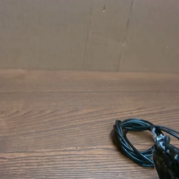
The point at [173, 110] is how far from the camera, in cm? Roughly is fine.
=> 47
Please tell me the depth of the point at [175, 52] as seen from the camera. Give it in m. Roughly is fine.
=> 0.70
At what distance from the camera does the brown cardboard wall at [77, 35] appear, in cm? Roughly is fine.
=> 57
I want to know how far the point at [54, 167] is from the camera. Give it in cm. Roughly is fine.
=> 26
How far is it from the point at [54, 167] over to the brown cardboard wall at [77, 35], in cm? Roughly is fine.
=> 44
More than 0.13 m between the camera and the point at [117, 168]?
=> Yes
